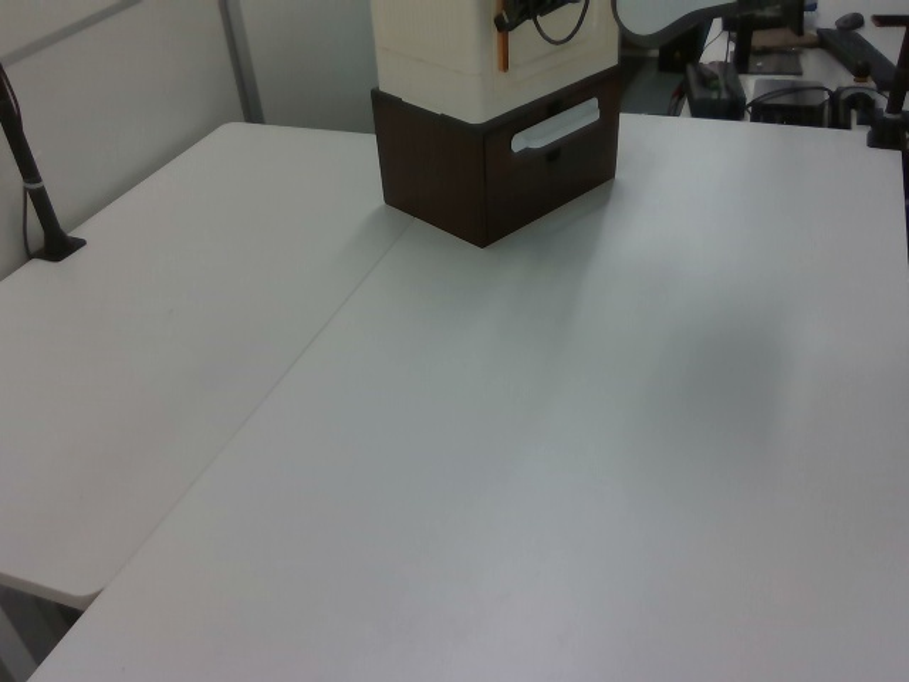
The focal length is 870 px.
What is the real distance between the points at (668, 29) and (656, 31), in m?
0.01
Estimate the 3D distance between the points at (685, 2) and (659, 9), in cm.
2.8
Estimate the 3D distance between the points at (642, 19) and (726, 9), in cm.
9.1
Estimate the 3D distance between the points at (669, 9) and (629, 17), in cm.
4.7
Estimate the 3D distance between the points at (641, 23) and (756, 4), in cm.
12.5
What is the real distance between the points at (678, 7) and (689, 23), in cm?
2.3
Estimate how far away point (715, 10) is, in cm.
94.5
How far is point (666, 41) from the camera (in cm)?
99.7
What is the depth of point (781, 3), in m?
0.91
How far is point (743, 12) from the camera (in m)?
0.93
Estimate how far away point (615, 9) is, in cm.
100.0
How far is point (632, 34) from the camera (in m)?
1.00
